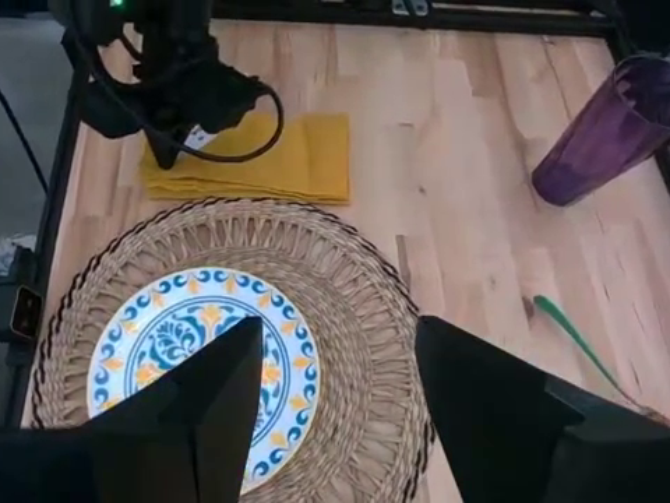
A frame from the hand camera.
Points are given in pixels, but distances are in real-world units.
The vector from the spot at 212,401 to the spot at 429,133 has a length of 56.1 centimetres.
The camera's distance to the spot at 204,232 is greater than its distance to the spot at 98,365 by 9.0 centimetres.
Measured from the camera, the spot at 457,281 is 50.3 centimetres away.
From where the picture was taken, the spot at 212,401 is about 6.3 centimetres away.
